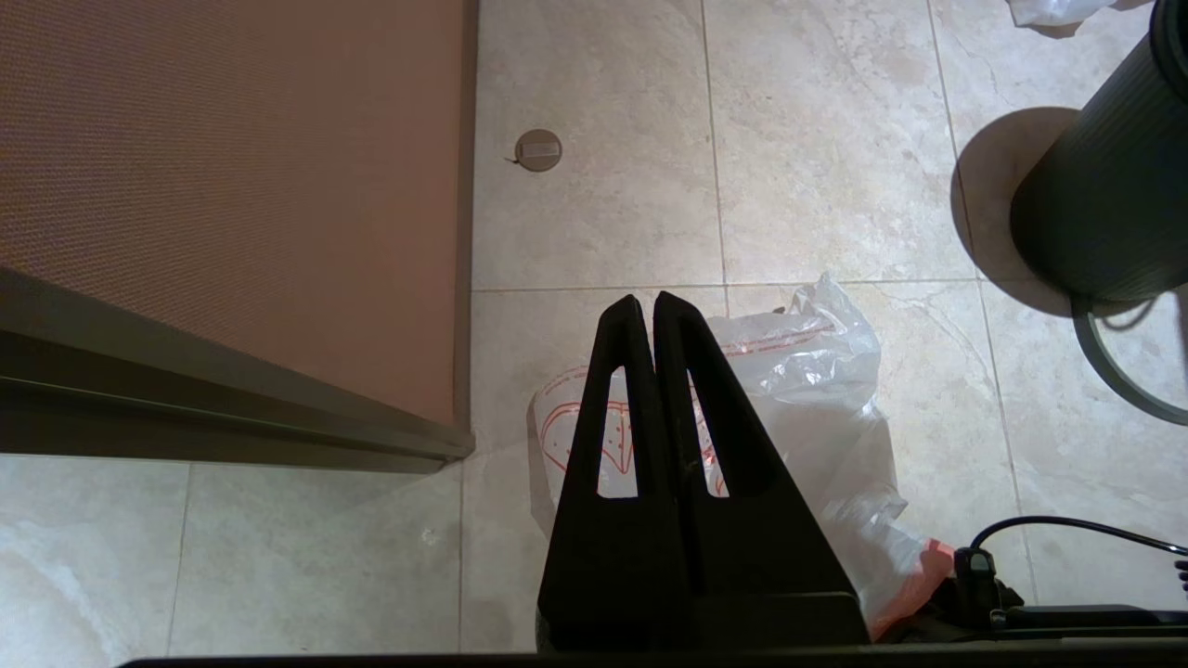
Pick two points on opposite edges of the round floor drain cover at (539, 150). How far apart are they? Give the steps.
Actual span ≈ 5.6 cm
Edges: (515, 150), (561, 150)
Span in the image = 561 - 515 = 46 px
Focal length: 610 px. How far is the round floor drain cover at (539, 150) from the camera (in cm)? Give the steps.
Distance from the camera = focal length * actual span / span in the image = 610 * 5.6 / 46 = 74.3 cm
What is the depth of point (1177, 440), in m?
0.661
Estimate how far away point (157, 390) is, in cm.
21.1
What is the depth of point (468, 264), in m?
0.682
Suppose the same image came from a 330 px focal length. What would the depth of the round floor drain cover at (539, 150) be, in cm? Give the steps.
Distance from the camera = focal length * actual span / span in the image = 330 * 5.6 / 46 = 40.2 cm
